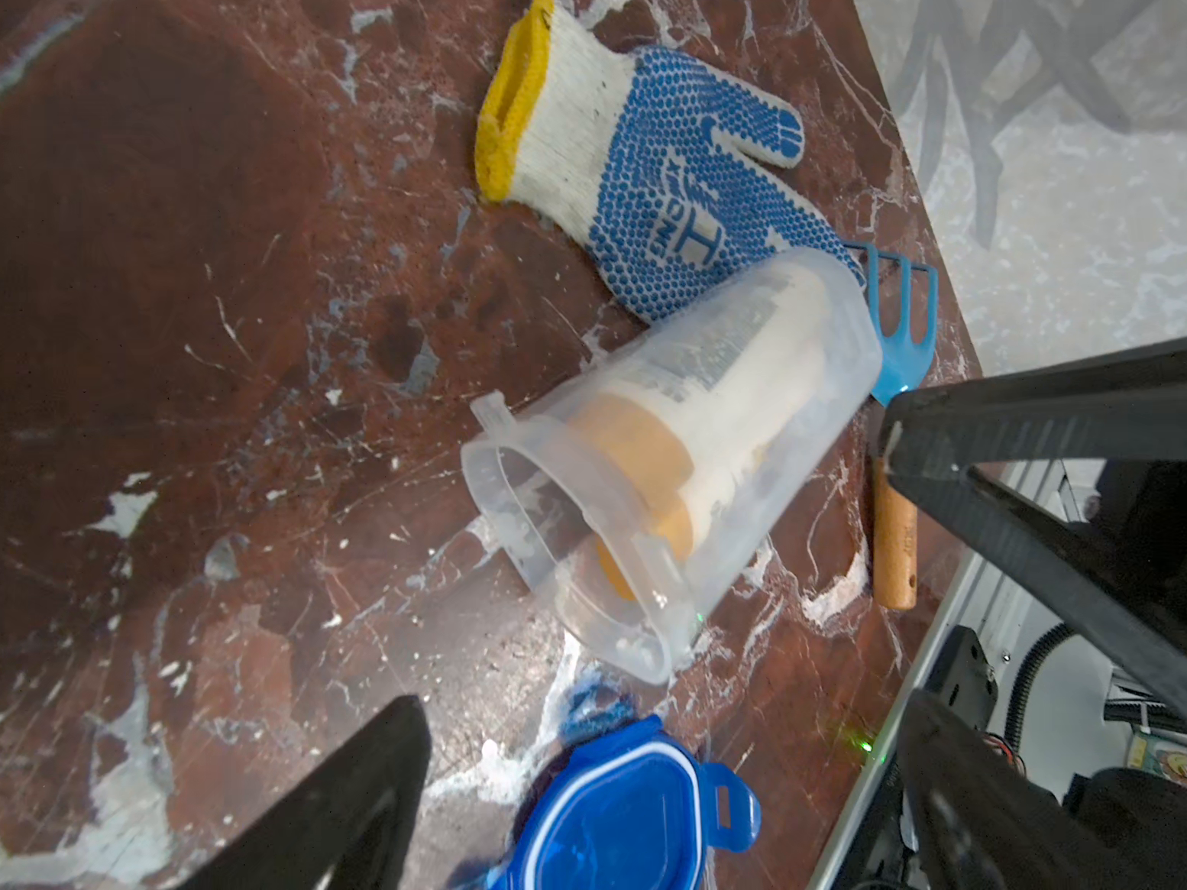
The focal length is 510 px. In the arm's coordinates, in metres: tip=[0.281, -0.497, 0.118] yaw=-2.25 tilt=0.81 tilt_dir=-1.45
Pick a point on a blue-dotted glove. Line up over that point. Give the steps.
Blue-dotted glove: at (615, 140)
Spot straight below the gripper: (485, 607)
Error right in the image ≈ 0.043 m
Error up in the image ≈ 0.165 m
Image right, in the arm's axes = (cos(yaw), sin(yaw)) = (cos(-2.25), sin(-2.25)) = (-0.628, -0.778)
Image up, in the arm's axes = (-sin(yaw), cos(yaw)) = (0.778, -0.628)
Move = error right × image right + error up × image up = 0.043 × (-0.628, -0.778) + 0.165 × (0.778, -0.628) = (0.101, -0.137) m
New position = tip + move = (0.281, -0.497) + (0.101, -0.137) = (0.382, -0.634) m
Distance to move = √(0.101² + (-0.137)²) = 0.170 m
Lined up already (within 0.02 m)? 0.170 ≥ 0.02, so no
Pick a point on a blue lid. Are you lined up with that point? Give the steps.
Blue lid: at (625, 821)
Spot straight below the gripper: (485, 607)
Error right in the image ≈ 0.056 m
Error up in the image ≈ -0.086 m
Image right, in the arm's axes = (cos(yaw), sin(yaw)) = (cos(-2.25), sin(-2.25)) = (-0.628, -0.778)
Image up, in the arm's axes = (-sin(yaw), cos(yaw)) = (0.778, -0.628)
Move = error right × image right + error up × image up = 0.056 × (-0.628, -0.778) + (-0.086) × (0.778, -0.628) = (-0.102, 0.010) m
New position = tip + move = (0.281, -0.497) + (-0.102, 0.010) = (0.179, -0.487) m
Distance to move = √((-0.102)² + 0.010²) = 0.102 m
Lined up (within 0.02 m)? 0.102 ≥ 0.02, so no
